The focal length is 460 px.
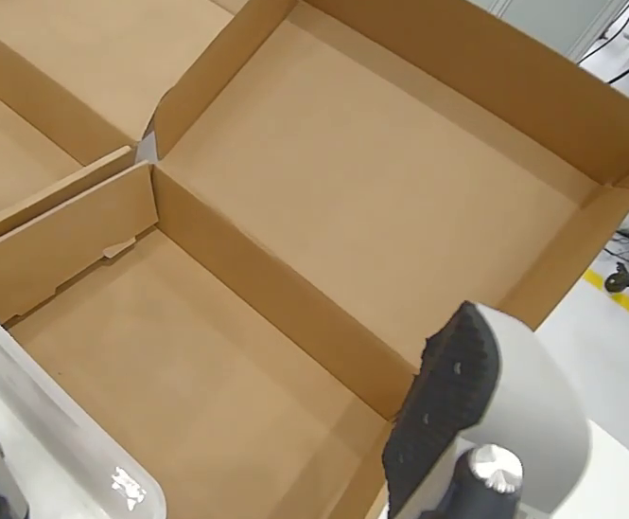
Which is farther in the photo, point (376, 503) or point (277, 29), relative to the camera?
point (277, 29)

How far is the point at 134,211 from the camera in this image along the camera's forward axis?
1.322 ft

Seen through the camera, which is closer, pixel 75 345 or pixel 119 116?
pixel 75 345

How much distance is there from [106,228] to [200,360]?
145 millimetres

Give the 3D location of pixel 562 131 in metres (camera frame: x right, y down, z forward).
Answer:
(0.182, -0.095, 0.383)

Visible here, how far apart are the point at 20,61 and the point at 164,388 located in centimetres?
37.6

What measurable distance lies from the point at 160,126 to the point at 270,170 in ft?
0.337

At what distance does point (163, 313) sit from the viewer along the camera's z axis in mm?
387

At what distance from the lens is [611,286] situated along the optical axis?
5.151 ft

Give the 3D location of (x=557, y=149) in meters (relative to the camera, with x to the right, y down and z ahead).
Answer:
(0.184, -0.084, 0.394)

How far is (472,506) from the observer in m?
0.074

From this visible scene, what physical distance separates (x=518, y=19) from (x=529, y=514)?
2.376 meters

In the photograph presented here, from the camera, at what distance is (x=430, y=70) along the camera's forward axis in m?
0.413

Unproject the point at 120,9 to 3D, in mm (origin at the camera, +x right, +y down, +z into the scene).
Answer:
(-213, -279, 481)

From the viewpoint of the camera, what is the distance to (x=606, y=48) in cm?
314.4

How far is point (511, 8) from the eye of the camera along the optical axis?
207.2cm

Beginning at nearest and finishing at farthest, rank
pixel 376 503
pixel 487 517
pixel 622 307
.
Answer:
pixel 487 517 → pixel 376 503 → pixel 622 307

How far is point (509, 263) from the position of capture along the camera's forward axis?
380 mm

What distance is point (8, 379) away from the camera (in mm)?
262

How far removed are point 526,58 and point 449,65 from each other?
5.7cm

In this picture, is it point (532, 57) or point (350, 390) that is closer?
point (532, 57)

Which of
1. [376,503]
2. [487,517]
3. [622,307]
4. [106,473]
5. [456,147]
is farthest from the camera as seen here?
[622,307]

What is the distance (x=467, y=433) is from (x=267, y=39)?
1.373ft
